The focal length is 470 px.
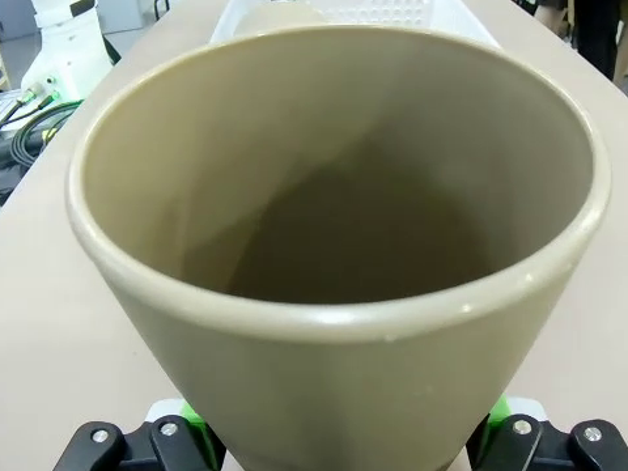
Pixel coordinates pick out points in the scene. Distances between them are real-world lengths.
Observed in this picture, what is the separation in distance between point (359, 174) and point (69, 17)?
77.1 centimetres

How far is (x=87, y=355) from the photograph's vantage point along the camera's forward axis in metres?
0.229

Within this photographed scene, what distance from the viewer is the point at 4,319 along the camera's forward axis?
24.7 centimetres

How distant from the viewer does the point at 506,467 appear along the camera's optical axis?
8.3 cm

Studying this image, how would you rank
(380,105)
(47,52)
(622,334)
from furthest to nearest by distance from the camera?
(47,52) > (622,334) > (380,105)

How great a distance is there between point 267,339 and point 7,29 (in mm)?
5433

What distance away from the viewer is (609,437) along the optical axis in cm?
8.2

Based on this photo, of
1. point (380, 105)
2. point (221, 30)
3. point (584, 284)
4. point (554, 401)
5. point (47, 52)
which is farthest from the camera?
point (47, 52)

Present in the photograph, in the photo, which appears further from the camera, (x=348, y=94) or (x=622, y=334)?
(x=622, y=334)

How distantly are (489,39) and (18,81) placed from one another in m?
3.724

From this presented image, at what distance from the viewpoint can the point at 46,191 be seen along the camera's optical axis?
0.344m

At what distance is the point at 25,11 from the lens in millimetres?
3782

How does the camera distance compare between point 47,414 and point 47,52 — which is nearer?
point 47,414

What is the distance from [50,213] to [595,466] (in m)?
0.360

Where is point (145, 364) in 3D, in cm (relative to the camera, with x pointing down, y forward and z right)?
(6.5, 22.5, -8.5)

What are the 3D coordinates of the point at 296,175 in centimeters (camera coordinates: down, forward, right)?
(-1.5, 12.2, -0.5)

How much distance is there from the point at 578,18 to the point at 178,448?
2.068m

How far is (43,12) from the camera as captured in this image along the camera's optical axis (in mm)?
648

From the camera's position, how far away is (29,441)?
0.190m

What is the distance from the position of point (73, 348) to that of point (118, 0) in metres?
3.989

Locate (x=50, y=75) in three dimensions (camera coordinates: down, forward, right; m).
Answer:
(-0.274, 0.711, -0.465)

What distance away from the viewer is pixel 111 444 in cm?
9.0

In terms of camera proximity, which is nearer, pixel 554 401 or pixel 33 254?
pixel 554 401
